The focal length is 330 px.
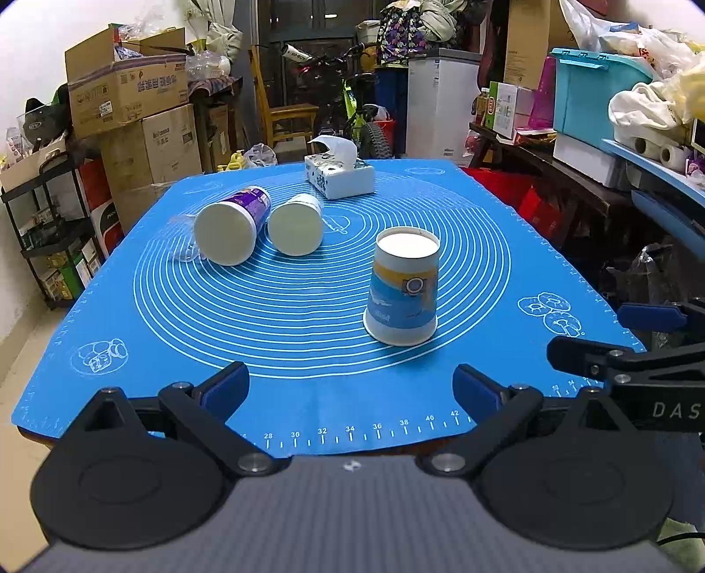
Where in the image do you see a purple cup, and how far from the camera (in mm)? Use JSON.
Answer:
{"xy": [234, 229], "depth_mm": 357}

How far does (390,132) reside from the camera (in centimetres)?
217.7

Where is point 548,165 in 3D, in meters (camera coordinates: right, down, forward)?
(0.573, -0.355, 0.794)

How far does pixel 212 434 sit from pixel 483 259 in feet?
1.252

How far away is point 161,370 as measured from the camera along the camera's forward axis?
0.250 meters

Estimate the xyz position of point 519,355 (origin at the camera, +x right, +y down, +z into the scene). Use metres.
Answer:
(0.148, 0.061, 0.262)

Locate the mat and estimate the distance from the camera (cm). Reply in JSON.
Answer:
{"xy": [309, 309], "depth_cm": 31.7}

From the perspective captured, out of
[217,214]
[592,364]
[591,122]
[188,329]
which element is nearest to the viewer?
[592,364]

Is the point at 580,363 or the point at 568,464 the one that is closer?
the point at 568,464

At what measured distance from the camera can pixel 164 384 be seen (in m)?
0.239

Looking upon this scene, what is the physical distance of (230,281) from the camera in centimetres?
35.6

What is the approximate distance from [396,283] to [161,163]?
1.143 m

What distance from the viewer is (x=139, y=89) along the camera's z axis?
0.782 meters

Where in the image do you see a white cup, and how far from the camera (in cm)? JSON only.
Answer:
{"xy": [296, 225], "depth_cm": 37.7}

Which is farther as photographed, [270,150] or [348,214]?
[270,150]

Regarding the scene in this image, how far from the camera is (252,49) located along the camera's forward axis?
1588 mm

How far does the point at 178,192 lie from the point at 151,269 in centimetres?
31.4

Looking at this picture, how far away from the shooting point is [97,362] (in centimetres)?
25.0

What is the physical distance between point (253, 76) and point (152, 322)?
2101mm

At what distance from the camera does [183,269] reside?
37.9cm

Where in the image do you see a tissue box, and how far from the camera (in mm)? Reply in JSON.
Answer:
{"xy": [342, 179], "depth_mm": 521}
